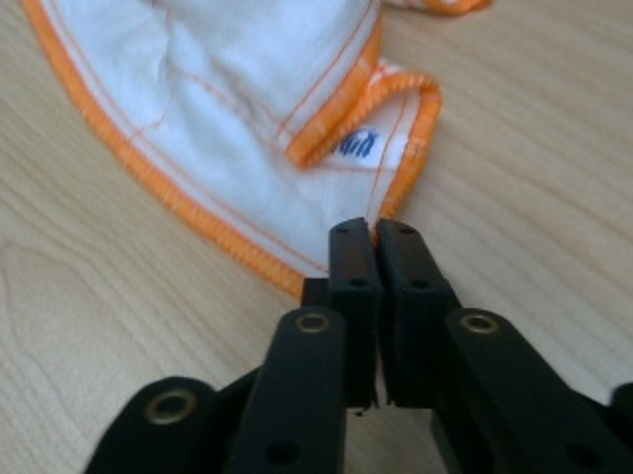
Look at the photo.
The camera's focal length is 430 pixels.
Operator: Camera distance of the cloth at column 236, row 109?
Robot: Looks like 12.8 cm.
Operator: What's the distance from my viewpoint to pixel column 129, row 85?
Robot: Approximately 14.2 cm.
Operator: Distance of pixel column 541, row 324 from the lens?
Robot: Roughly 11.5 cm.
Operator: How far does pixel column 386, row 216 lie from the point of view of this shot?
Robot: Its depth is about 11.1 cm.
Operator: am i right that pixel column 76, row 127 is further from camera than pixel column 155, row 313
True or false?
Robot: True
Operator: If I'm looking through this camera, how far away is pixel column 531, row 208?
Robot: The camera is 13.0 cm from pixel column 531, row 208.
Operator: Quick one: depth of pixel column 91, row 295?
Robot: 12.2 cm, roughly.
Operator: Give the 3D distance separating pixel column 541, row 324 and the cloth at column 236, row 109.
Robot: approx 10.6 cm
